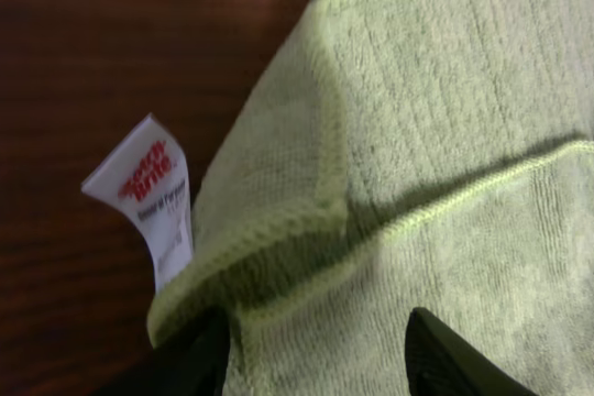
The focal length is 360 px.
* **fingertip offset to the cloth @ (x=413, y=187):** 3.7 centimetres right, 1.9 centimetres up, 4.8 centimetres forward
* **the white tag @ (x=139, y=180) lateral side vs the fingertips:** left
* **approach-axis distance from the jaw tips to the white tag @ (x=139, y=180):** 1.1 centimetres
